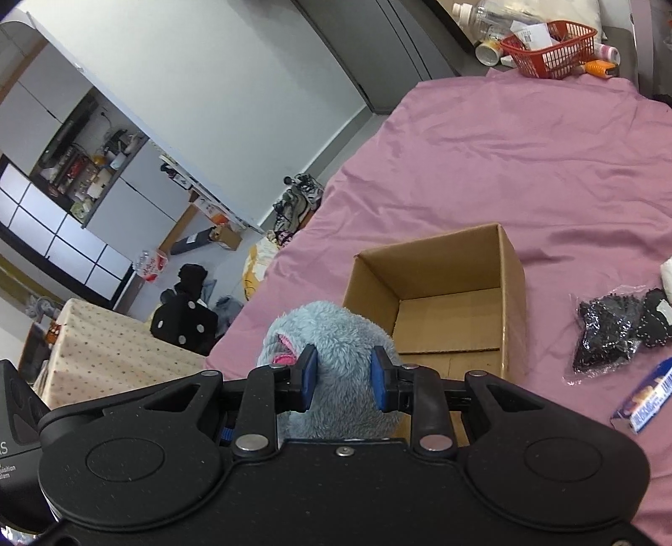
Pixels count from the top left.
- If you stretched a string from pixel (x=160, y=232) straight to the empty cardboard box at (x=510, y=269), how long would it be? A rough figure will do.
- It's about 253 cm.
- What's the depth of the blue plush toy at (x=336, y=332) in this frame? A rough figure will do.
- It's roughly 14 cm from the lens.
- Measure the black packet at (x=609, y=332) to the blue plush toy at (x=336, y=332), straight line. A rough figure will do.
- About 22 cm, straight-line.
